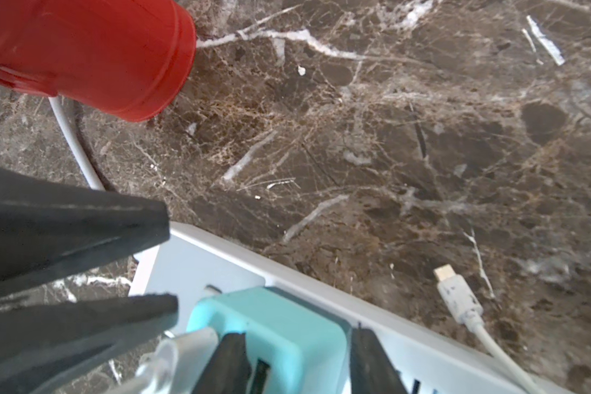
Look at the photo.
[request] If this photo were rotated 90 degrees counterclockwise, would the red bucket @ 50,18 end up nearer the bottom or top?
A: top B: bottom
[reply] B
[request] If you stood in front of the camera, facing it, which way, left or right, would you turn your head to look straight at the red bucket @ 50,18?
A: right B: left
[reply] A
